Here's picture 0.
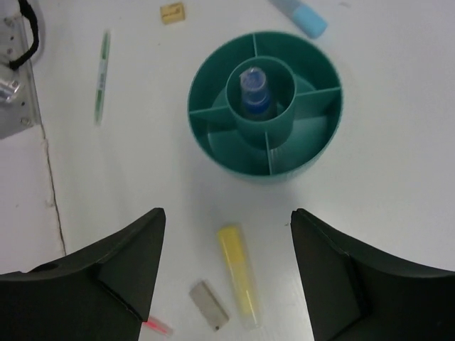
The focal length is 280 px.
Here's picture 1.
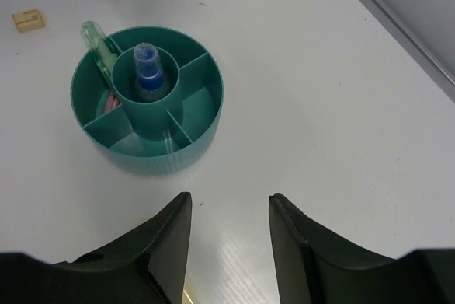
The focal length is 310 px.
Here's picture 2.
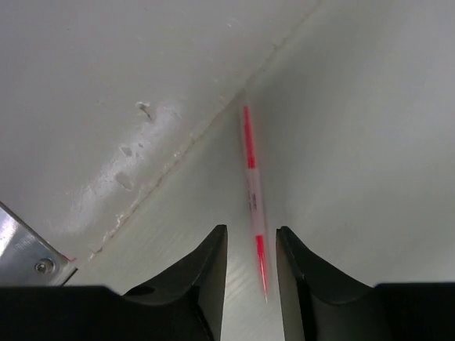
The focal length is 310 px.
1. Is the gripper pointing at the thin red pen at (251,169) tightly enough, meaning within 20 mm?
no
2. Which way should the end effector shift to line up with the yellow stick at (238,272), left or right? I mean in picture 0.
right
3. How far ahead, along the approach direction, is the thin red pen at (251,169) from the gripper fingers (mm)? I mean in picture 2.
~76 mm
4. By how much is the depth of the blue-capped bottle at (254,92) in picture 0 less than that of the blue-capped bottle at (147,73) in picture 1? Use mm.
47 mm
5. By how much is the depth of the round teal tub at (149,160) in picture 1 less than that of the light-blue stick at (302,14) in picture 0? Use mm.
70 mm
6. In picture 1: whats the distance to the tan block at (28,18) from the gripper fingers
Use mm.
~422 mm
